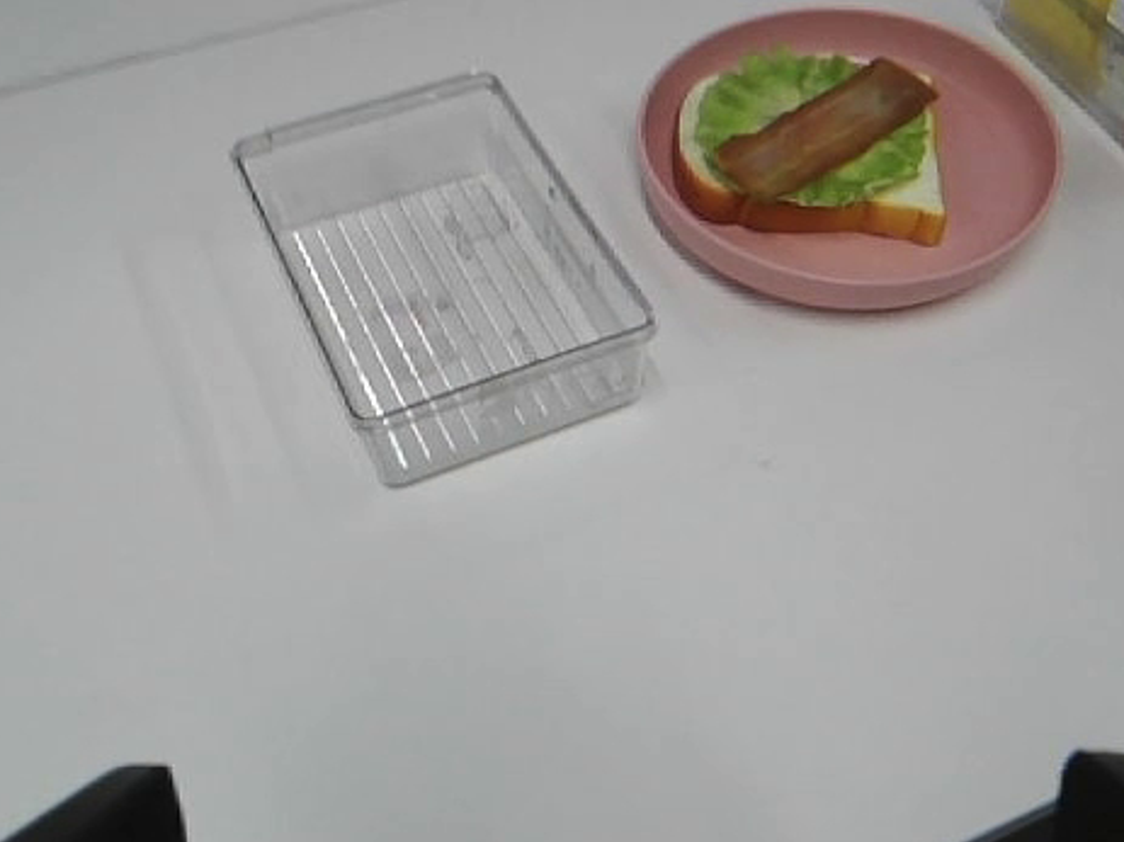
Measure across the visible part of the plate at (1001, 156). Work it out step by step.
True size ≈ 20.4 cm
Opposite edges: (642, 160), (1059, 160)
Size in pixels = 1059 − 642 = 417 px
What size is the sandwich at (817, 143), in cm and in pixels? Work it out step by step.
True size ≈ 12.7 cm
Opposite edges: (679, 132), (935, 153)
Size in pixels = √((935 − 679)² + (153 − 132)²) = 257 px
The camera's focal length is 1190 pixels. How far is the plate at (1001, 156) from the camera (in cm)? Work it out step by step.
Depth = focal length × true size / size in pixels = 1190 × 20.4 / 417 = 58.2 cm
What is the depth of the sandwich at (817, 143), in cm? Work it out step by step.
Depth = focal length × true size / size in pixels = 1190 × 12.7 / 257 = 58.8 cm
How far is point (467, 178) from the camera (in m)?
0.622
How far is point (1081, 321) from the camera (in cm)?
56.7
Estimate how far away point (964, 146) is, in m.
0.626
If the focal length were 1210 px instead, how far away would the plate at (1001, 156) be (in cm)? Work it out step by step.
Depth = focal length × true size / size in pixels = 1210 × 20.4 / 417 = 59.2 cm
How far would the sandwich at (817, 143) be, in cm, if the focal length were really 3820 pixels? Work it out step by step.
Depth = focal length × true size / size in pixels = 3820 × 12.7 / 257 = 188.8 cm
